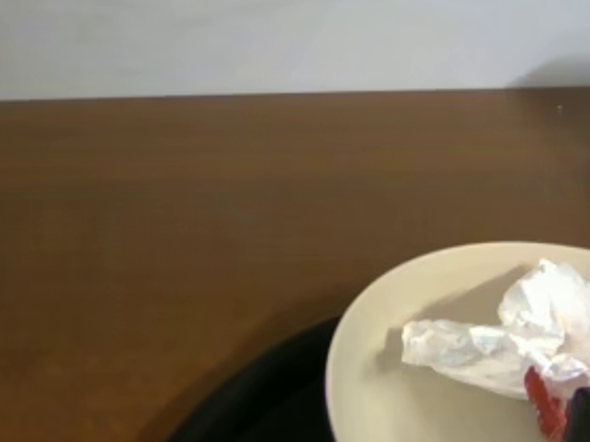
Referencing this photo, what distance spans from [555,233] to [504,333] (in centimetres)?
18.3

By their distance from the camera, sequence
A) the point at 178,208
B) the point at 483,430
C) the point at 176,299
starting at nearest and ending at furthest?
the point at 483,430, the point at 176,299, the point at 178,208

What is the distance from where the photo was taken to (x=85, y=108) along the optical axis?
58.5 centimetres

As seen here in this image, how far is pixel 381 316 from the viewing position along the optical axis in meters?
0.312

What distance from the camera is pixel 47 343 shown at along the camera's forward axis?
34.6cm

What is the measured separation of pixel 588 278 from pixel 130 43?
0.413 metres

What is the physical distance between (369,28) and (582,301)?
369mm

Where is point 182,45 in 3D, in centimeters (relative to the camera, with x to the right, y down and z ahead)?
(-9.9, -15.4, 59.2)

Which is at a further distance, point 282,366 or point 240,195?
point 240,195

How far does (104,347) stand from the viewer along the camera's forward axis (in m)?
0.347

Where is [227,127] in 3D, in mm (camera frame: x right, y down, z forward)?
(-57, -77, 564)

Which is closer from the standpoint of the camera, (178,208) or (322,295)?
(322,295)

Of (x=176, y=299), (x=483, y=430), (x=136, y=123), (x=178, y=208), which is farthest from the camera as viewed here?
(x=136, y=123)

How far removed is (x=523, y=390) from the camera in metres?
0.295

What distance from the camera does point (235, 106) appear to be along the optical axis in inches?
23.67

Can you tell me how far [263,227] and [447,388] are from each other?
0.169m

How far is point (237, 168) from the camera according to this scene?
0.510m

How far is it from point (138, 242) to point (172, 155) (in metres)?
0.115

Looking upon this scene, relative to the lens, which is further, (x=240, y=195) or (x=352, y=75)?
(x=352, y=75)

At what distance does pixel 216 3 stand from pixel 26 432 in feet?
1.305

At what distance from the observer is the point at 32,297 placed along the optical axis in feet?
1.230

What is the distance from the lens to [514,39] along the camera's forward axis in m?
0.640

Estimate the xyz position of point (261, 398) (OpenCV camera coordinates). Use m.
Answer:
(-0.016, 0.078, 0.306)
